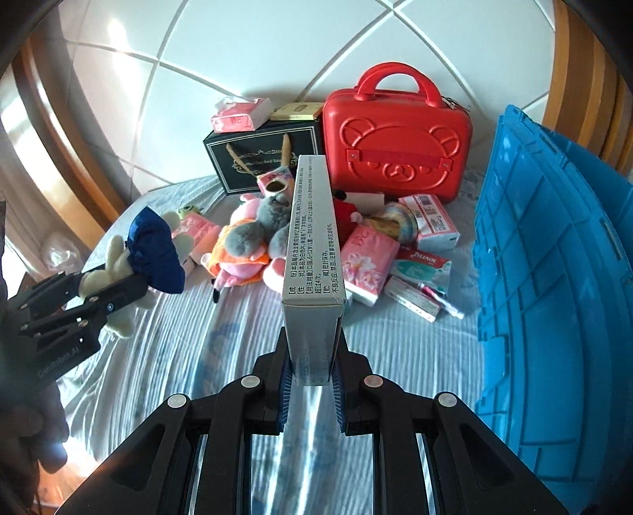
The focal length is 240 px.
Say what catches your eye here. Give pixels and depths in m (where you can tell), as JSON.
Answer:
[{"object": "blue crate", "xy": [554, 277]}, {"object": "grey furry toy", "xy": [257, 234], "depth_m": 0.389}, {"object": "white medicine box", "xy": [311, 238], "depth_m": 0.081}, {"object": "Tylenol box", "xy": [423, 266], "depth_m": 0.398}]

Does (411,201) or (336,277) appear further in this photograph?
(411,201)

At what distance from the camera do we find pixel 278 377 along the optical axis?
8.0 centimetres

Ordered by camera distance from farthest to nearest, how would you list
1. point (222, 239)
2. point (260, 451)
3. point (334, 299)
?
1. point (222, 239)
2. point (260, 451)
3. point (334, 299)

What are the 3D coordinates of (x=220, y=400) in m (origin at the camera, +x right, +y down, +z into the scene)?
(-0.028, 0.040, 0.065)

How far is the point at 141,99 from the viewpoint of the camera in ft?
1.513

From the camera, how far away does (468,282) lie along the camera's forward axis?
1.259 feet

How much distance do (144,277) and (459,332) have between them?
0.424 metres

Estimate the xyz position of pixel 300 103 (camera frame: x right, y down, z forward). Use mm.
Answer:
(-26, -400, 485)

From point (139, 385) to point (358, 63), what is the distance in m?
0.839

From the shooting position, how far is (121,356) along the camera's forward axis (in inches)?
15.51

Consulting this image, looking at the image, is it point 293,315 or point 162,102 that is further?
point 162,102

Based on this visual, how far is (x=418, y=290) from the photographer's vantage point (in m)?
0.375

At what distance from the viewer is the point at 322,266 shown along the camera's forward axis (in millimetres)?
72

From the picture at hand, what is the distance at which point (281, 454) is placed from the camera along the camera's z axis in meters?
0.279

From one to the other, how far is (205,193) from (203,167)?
0.128m

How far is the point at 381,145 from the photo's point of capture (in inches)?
15.73

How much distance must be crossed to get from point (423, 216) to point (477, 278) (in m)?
0.157
